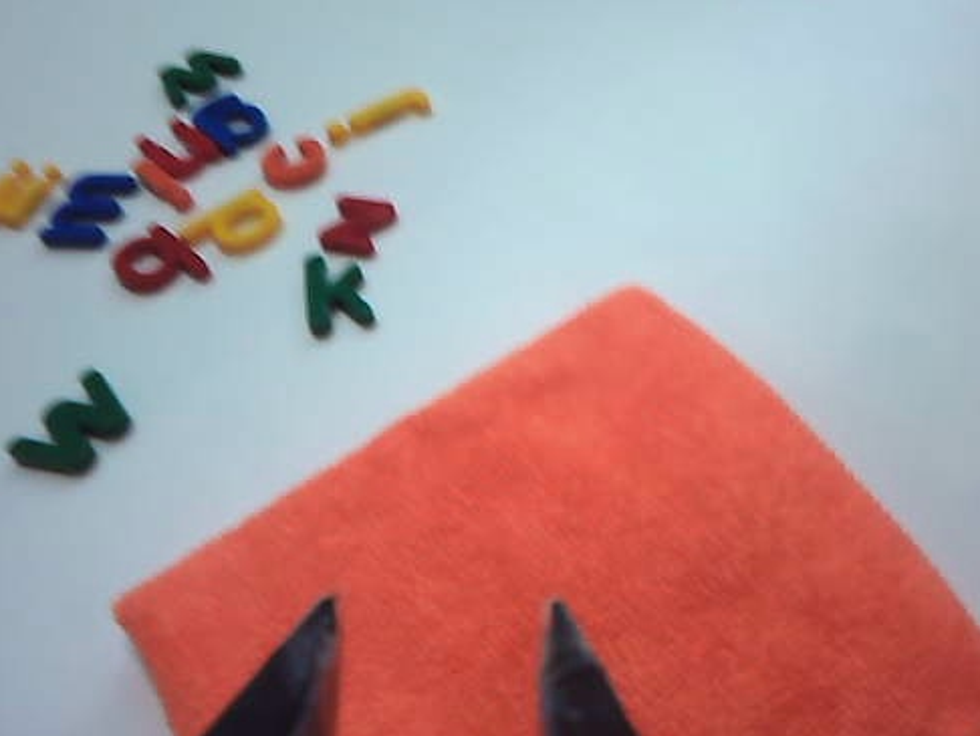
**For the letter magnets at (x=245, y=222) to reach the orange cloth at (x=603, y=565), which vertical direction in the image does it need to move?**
down

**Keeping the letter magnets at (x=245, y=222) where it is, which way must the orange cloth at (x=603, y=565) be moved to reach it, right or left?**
left

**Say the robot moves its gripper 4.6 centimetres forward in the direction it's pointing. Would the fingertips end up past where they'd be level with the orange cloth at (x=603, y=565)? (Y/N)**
N

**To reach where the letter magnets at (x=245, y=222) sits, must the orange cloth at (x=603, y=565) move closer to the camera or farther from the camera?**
farther

